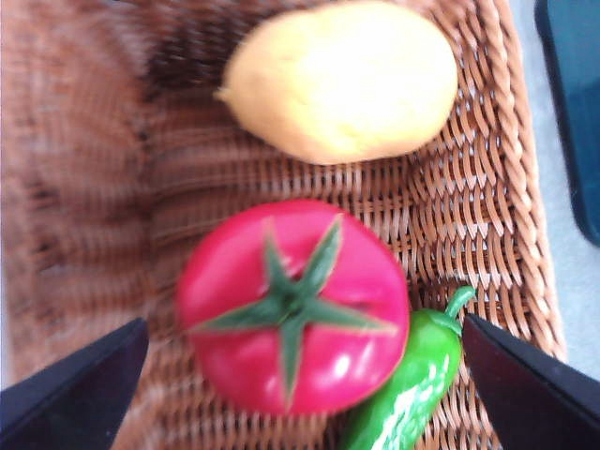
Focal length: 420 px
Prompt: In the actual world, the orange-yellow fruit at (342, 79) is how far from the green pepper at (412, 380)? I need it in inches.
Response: 4.8 in

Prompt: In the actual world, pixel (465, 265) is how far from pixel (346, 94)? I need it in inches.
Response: 3.7 in

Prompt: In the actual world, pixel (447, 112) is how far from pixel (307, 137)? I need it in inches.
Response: 2.3 in

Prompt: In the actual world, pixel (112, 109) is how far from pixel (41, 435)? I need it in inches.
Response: 5.6 in

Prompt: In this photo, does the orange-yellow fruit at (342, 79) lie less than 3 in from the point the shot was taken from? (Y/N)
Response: N

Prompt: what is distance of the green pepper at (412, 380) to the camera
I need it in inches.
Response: 6.9 in

